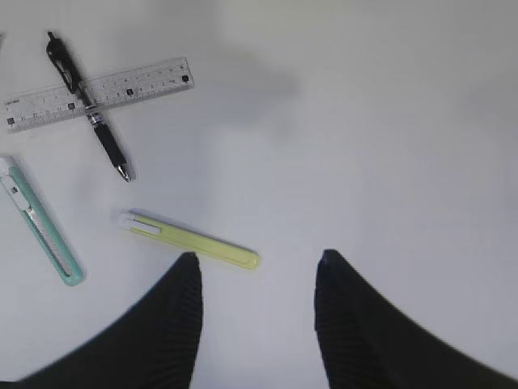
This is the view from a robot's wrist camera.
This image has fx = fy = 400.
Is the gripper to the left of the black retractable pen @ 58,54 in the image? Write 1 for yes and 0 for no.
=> 0
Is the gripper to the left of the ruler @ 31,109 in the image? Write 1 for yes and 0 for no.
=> 0
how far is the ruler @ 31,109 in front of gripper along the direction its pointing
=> approx. 23.8 cm
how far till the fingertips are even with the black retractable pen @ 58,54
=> approx. 26.5 cm
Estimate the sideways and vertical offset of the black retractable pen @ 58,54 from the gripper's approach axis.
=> 16.6 cm left and 2.8 cm up
